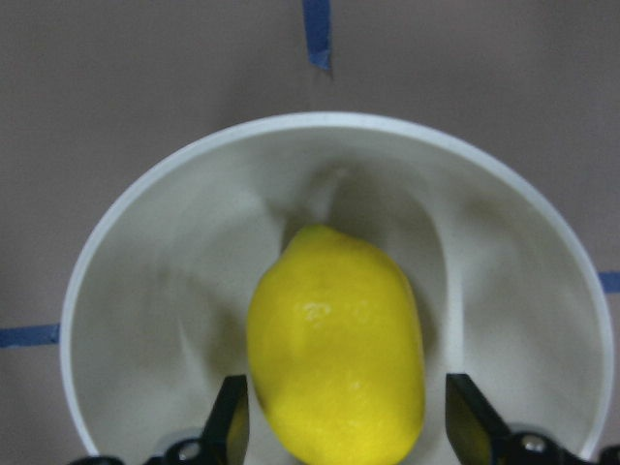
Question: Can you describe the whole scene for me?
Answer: A white round bowl sits on a plain grey-brown surface with a yellow, lemon-shaped object inside it. Strips of blue tape are stuck on the surface at the top, left and right of the bowl. Two dark gripper fingers reach in from the bottom, one on each side of the yellow object.

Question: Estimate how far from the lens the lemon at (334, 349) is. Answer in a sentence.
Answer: The camera is separated from the lemon at (334, 349) by 13.5 centimeters.

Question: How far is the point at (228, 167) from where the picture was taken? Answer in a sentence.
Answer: The point at (228, 167) appears at a camera distance of 12.9 centimeters.

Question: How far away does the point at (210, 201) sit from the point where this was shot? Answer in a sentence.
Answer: From the look of it, the point at (210, 201) is 14.7 centimeters from the camera.

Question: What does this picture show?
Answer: It shows a yellow lemon-like object in a white bowl, with two dark gripper fingers at the bottom edge.

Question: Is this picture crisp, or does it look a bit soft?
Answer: It looks a bit soft and blurry, with fairly dim lighting.

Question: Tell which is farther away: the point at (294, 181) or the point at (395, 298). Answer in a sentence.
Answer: As for the point at (294, 181) and the point at (395, 298), the farther away is the point at (294, 181).

